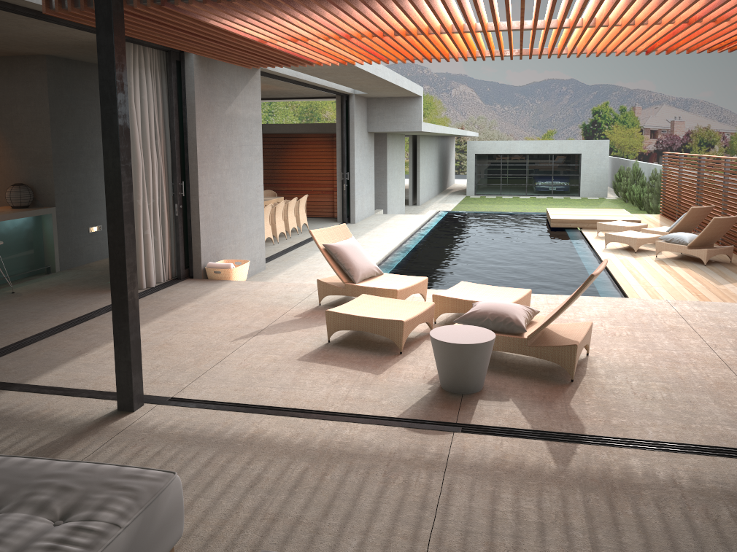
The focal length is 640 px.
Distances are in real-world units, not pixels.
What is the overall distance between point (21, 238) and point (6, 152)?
133 cm

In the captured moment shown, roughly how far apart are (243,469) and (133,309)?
1369 mm

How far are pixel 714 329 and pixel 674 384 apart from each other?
1725mm

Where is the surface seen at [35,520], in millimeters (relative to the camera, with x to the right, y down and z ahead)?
(-1223, 892, 2454)

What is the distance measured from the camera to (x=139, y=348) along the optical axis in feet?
14.3

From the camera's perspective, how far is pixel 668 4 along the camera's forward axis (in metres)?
4.84

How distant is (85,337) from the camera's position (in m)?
6.03

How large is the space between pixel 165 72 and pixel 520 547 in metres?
7.14

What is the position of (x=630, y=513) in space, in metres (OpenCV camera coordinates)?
(1.25, 1.12, 3.17)

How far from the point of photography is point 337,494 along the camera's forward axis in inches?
132

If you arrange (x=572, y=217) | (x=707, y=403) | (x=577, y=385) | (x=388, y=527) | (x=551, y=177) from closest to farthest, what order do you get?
1. (x=388, y=527)
2. (x=707, y=403)
3. (x=577, y=385)
4. (x=572, y=217)
5. (x=551, y=177)

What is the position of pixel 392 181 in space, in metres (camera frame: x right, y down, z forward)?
(0.78, -3.13, 21.07)

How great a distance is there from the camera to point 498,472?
356cm

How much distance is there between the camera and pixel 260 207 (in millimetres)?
10312

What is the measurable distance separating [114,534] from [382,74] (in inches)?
422

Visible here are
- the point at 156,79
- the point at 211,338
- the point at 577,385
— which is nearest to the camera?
the point at 577,385

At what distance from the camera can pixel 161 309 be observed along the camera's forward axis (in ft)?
23.0

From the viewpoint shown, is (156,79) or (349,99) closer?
(156,79)

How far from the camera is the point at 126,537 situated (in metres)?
2.41

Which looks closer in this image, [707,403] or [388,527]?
[388,527]

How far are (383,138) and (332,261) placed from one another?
13675mm

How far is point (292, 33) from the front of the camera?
5891mm

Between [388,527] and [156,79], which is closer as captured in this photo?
[388,527]
